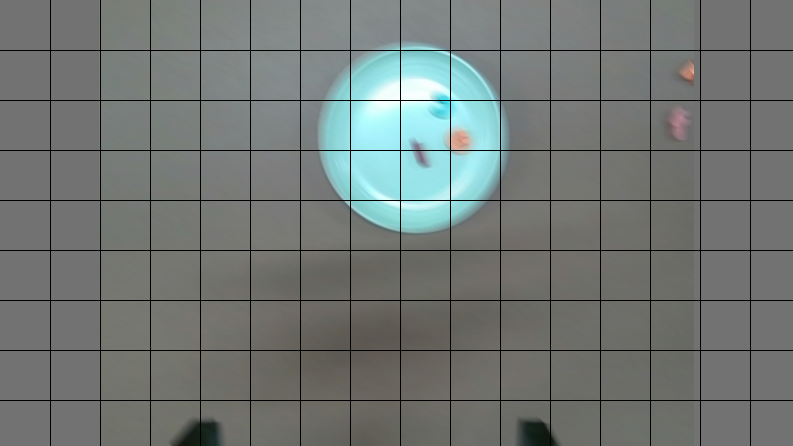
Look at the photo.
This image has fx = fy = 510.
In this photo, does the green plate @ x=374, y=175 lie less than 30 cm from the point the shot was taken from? no
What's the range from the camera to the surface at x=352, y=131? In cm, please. 56.3 cm
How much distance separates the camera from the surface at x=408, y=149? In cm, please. 57.0 cm
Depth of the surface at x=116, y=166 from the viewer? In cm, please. 57.1 cm
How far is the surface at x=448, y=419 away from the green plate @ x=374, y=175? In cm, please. 32.1 cm
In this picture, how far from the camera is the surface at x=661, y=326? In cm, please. 62.0 cm
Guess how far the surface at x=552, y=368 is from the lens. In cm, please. 62.6 cm
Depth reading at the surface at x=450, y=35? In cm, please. 55.7 cm
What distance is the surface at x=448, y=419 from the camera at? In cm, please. 63.4 cm
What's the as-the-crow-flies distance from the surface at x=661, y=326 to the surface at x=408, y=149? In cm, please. 38.5 cm
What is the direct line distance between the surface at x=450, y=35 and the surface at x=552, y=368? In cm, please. 41.5 cm
